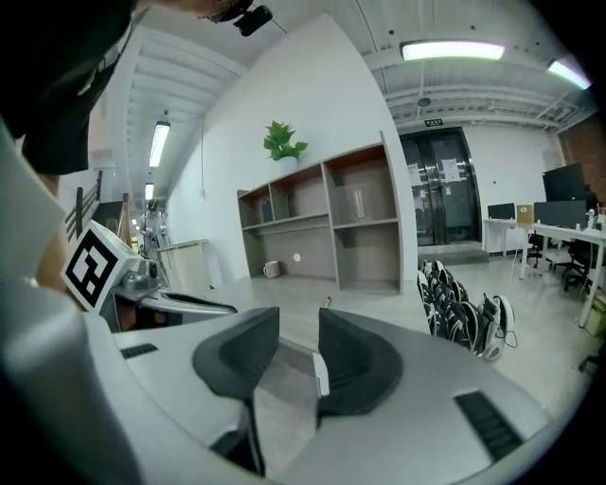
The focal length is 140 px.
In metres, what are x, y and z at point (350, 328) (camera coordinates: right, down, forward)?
(0.029, 0.053, 0.076)

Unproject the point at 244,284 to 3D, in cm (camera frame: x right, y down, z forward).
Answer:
(-35.1, 26.9, 80.3)

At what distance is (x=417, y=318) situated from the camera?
30.7cm

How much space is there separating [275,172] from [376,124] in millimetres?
622

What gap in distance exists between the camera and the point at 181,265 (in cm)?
111.2

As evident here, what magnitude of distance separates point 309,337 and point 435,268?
1.72m

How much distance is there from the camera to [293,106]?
691 mm

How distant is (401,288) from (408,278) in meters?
0.13

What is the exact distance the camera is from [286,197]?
80.8cm

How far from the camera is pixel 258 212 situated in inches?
37.46

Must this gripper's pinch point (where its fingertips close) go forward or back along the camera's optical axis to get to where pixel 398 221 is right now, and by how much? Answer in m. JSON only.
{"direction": "forward", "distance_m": 0.324}

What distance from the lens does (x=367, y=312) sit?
15.80 inches

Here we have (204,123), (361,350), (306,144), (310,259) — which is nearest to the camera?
(361,350)

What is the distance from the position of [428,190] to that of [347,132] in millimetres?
2920

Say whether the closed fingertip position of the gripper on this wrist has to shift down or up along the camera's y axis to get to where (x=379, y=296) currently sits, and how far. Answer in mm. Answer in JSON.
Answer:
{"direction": "down", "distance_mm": 157}

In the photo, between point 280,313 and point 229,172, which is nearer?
point 280,313

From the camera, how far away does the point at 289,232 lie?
854 mm

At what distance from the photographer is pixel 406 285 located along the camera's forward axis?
498 millimetres

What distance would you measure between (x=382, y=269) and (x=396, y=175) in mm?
413

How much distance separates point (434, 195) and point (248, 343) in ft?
11.68

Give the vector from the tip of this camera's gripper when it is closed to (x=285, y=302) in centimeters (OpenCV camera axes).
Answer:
(-6.5, 20.1, 44.2)

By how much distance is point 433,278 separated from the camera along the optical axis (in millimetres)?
1075

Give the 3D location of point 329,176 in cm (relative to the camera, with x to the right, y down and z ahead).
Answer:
(11.7, -27.7, 59.2)

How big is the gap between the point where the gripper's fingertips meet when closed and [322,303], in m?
0.44

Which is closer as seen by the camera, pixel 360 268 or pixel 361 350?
pixel 361 350

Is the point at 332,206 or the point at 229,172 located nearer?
the point at 332,206

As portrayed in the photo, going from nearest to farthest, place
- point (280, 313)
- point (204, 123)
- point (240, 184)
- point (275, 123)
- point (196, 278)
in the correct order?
point (280, 313) → point (275, 123) → point (240, 184) → point (196, 278) → point (204, 123)
